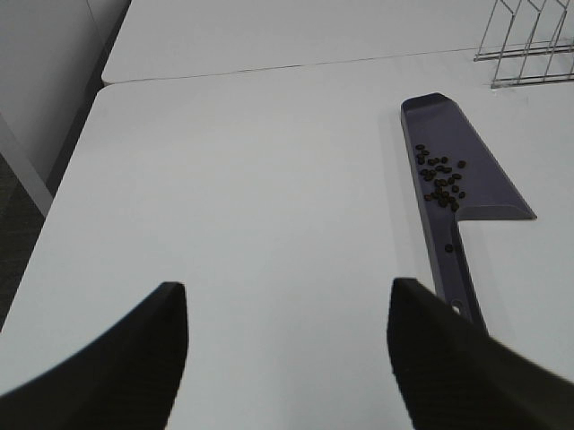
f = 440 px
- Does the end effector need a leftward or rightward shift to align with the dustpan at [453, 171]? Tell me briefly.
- Right, that's it.
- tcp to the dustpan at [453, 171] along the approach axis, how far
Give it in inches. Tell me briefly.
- Roughly 13.4 inches.
